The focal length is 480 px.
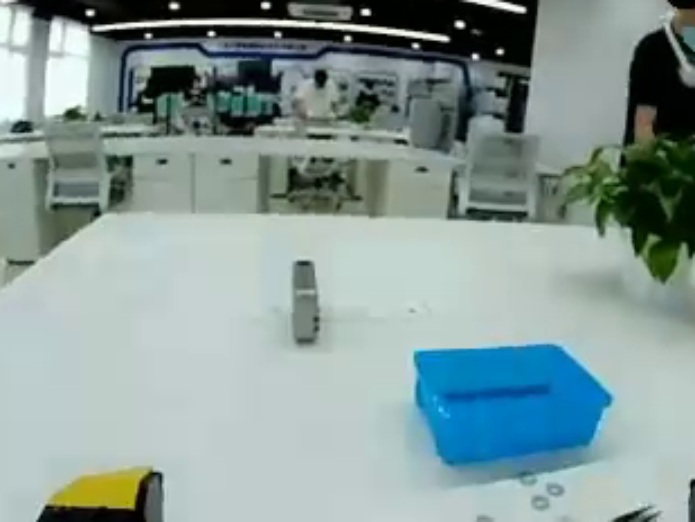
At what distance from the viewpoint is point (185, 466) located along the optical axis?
0.34m

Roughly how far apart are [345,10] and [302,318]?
5145 millimetres

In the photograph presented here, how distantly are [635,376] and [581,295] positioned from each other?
206 mm

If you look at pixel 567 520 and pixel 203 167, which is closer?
pixel 567 520

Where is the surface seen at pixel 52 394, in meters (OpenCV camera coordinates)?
(-0.310, 0.135, 0.409)

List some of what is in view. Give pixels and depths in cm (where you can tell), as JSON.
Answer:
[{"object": "table", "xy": [138, 385], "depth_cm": 43.8}, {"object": "blue container", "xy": [511, 403]}]

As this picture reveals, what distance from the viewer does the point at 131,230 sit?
2.934 ft

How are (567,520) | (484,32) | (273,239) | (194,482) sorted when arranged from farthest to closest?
(484,32) → (273,239) → (194,482) → (567,520)

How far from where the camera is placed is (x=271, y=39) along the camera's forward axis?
5131 millimetres

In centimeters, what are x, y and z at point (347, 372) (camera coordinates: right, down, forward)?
(-0.2, 11.1, 46.9)

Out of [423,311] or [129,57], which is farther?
[129,57]

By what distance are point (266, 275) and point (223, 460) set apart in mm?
366

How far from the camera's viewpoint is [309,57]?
4.98 metres

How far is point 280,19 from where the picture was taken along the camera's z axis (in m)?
5.05

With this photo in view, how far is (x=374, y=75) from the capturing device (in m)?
4.74

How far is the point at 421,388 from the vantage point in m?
0.39

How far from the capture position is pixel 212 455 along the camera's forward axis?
1.168 feet

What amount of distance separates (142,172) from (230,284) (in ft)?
7.43
